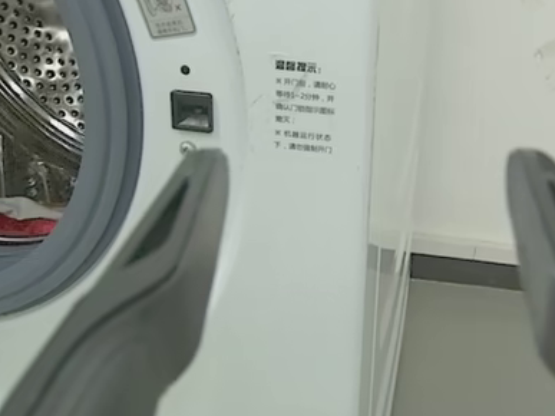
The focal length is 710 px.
> Estimate the real-world distance between the clothes @ [2, 213] and the point at [268, 15]. Report lengths in metres.
0.410
> Compute the depth of the point at [461, 106] in camera coordinates. Report lengths in metres.
0.956
> How far is the point at [280, 357] from me, looking through this camera, in metres?
0.425
> Kindly provide the distance between the point at [280, 357] and the point at [554, 135]. Report lengths in metres.
0.657
> Depth comparison between the clothes @ [2, 213] and the point at [554, 135]: which is farther?
point at [554, 135]
> Report the depth value at the point at [10, 105]. Report lengths in metres.
0.870
